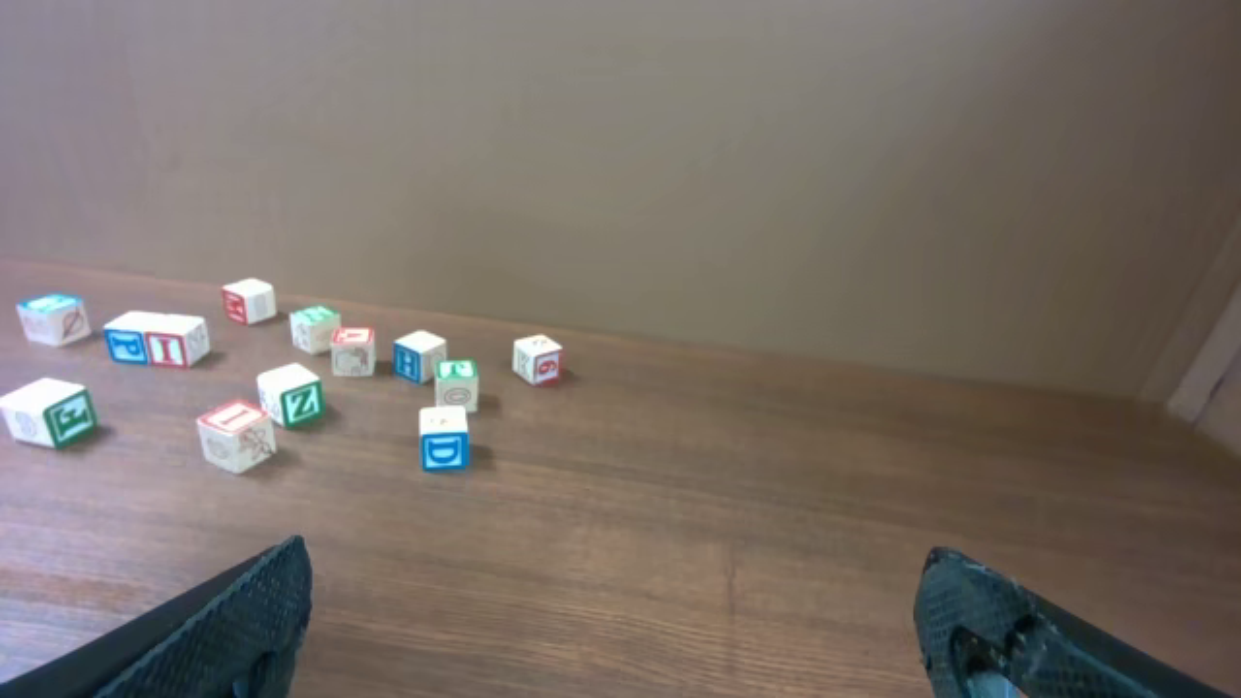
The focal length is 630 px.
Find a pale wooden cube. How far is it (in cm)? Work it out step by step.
Position in the image: (53, 313)
Endpoints: (47, 295), (60, 344)
Size in pixels = √((60 − 47)² + (344 − 295)²) = 51 px
Actual size ≈ 3.9 cm
Distance = focal length × actual size ÷ size in pixels = 630 × 3.9 ÷ 51 = 48.2 cm
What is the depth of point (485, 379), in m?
0.517
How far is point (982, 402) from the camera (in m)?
0.570
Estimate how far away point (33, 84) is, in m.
0.561
